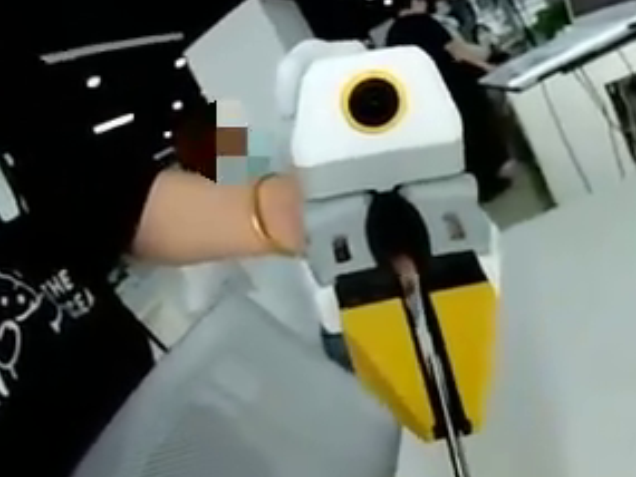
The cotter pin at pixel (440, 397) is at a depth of 12.0 cm.
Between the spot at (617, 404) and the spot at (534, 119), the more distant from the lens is the spot at (534, 119).
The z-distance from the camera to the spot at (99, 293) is 32.2 cm.
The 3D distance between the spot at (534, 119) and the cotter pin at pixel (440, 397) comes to 196.6 cm.
